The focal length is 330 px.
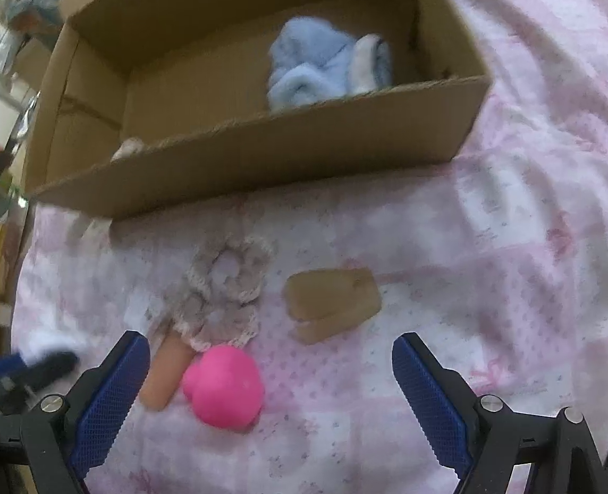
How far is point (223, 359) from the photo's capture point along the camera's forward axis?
15.0 cm

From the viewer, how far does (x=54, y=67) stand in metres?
0.179

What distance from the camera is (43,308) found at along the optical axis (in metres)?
0.238

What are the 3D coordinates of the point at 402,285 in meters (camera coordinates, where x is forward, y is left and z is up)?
(0.162, -0.051, -0.020)

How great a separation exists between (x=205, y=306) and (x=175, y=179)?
77 mm

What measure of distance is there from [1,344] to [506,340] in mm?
1734

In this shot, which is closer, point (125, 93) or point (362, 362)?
point (362, 362)

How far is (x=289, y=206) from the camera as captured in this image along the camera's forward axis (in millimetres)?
194

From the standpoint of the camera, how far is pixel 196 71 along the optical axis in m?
0.255

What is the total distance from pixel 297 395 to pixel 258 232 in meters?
0.097

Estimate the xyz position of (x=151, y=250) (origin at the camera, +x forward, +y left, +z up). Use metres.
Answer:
(0.217, 0.109, -0.003)

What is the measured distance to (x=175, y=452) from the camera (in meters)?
0.153

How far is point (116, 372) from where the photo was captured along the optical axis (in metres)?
0.078

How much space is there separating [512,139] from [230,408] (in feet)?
0.748

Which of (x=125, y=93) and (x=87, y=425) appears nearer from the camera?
(x=87, y=425)

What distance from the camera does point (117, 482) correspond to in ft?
0.502

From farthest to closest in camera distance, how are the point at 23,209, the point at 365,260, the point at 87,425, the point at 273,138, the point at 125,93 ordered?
the point at 23,209 → the point at 125,93 → the point at 365,260 → the point at 273,138 → the point at 87,425
